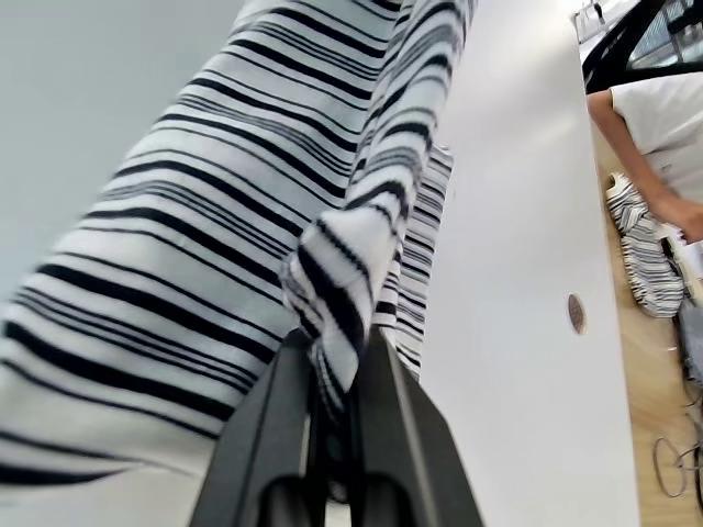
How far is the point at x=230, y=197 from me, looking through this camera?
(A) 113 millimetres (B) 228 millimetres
A
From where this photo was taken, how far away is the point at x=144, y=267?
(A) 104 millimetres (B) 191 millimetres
A
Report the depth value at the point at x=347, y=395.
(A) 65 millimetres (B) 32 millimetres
A
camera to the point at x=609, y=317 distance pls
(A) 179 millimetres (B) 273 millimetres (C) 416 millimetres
C
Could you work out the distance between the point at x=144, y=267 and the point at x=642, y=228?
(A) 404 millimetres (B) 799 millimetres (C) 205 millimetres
B
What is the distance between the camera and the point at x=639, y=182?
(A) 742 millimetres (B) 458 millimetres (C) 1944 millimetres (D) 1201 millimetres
A
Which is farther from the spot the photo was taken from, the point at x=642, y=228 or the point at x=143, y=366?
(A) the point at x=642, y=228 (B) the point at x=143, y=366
A
